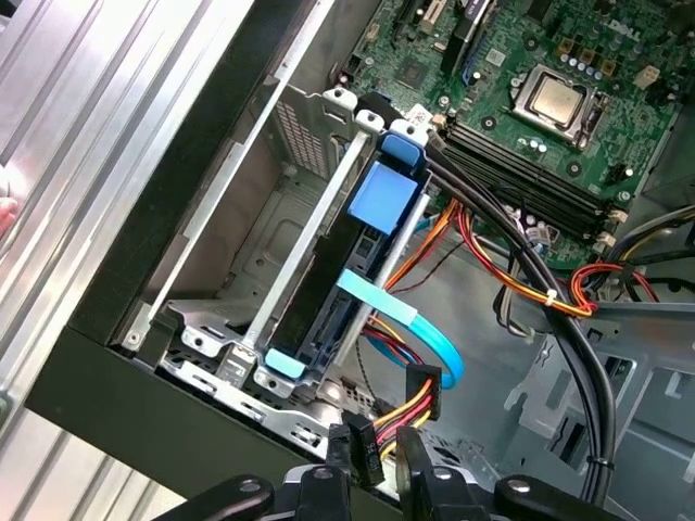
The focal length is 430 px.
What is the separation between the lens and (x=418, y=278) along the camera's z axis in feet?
1.125

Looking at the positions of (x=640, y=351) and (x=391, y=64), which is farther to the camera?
(x=391, y=64)

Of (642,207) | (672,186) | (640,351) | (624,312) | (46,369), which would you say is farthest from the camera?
(642,207)

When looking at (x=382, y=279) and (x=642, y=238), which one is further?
(x=642, y=238)

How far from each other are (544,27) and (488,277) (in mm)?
204

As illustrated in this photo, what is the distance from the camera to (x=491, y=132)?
0.333 meters

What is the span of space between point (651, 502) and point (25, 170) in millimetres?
486

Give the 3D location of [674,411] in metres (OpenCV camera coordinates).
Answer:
(0.195, 0.087, 0.253)

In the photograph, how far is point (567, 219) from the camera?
12.75 inches

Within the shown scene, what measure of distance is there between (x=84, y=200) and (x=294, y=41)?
0.258 meters

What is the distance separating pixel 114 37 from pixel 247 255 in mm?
219

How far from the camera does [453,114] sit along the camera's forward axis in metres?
0.331

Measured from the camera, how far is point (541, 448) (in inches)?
11.11

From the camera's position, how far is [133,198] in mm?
348

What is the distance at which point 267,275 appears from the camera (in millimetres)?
338

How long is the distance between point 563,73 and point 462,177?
0.511ft

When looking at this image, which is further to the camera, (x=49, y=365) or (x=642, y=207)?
(x=642, y=207)

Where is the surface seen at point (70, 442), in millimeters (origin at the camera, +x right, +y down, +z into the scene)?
(-220, 140, 337)

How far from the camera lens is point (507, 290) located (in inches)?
10.87

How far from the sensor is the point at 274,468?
0.164 meters

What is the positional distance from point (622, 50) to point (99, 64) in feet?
1.402

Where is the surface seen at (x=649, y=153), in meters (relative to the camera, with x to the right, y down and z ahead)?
(0.237, -0.088, 0.334)

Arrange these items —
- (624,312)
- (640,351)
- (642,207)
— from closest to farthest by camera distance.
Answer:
(640,351) → (624,312) → (642,207)
